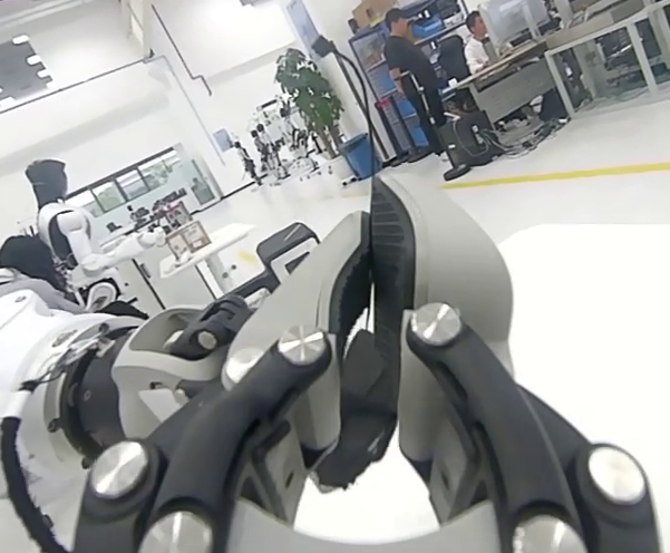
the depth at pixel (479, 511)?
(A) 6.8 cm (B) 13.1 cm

A

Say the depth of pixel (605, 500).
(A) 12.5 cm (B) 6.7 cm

B

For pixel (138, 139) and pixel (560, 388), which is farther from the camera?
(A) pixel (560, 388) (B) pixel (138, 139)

B

